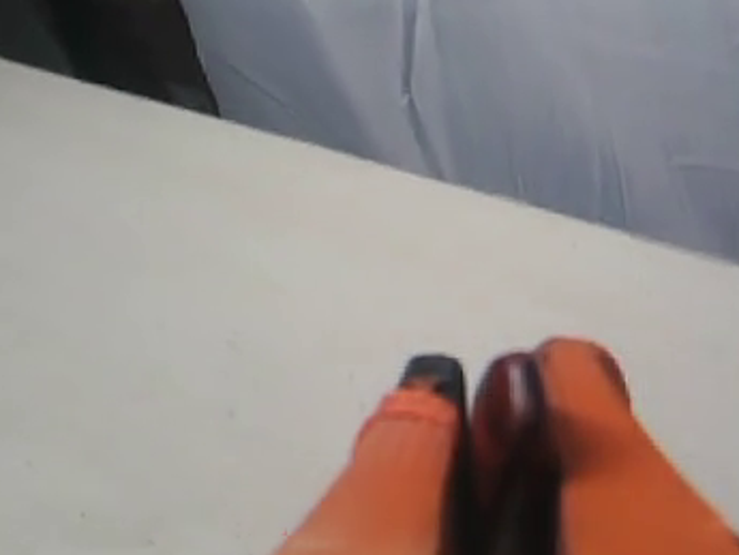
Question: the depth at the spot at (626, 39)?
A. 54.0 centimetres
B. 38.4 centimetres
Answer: A.

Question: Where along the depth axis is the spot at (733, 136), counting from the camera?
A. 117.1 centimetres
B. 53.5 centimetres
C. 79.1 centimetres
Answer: B.

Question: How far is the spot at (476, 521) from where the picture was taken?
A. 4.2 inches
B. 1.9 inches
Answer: A.

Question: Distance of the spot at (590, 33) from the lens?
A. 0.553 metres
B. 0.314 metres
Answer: A.

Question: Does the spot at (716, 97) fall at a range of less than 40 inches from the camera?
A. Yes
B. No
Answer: A.

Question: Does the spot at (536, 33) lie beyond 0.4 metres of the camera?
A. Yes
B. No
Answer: A.

